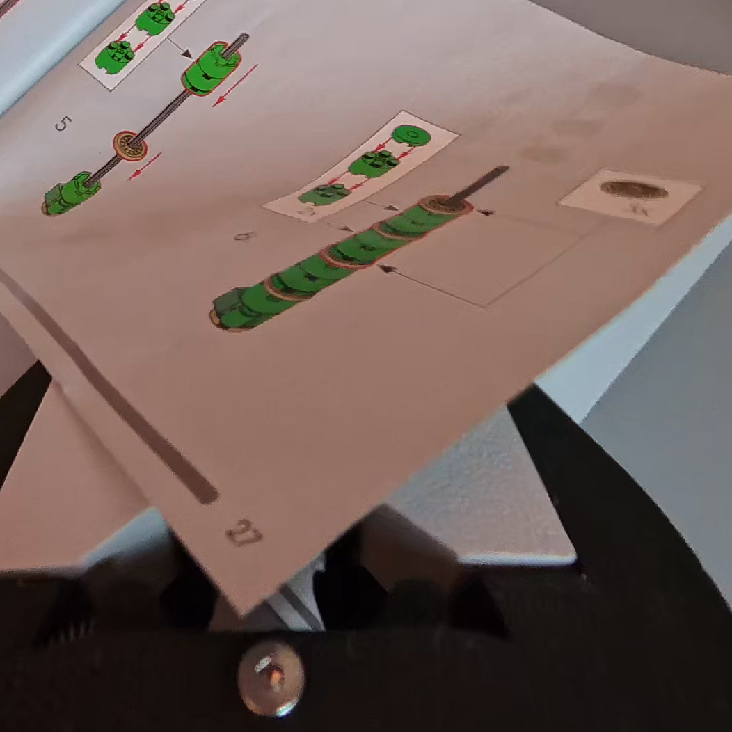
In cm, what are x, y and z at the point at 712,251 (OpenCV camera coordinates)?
(8.4, -3.1, 15.2)

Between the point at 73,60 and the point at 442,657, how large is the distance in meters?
0.196

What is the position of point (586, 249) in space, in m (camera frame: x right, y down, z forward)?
(0.042, -0.025, 0.117)

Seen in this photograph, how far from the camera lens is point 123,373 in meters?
0.087

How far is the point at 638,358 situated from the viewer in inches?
5.81

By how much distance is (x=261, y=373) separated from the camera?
0.295ft

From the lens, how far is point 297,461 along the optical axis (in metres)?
0.076

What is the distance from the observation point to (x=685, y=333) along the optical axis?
14.8 centimetres

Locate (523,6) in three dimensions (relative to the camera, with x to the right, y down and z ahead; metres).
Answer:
(0.047, -0.111, 0.166)

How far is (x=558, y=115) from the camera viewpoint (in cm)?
15.7

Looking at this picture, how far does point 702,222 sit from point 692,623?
8.5 centimetres

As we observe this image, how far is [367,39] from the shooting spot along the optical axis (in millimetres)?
164

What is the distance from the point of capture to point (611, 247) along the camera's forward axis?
0.117 m

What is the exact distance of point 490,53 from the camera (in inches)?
6.43
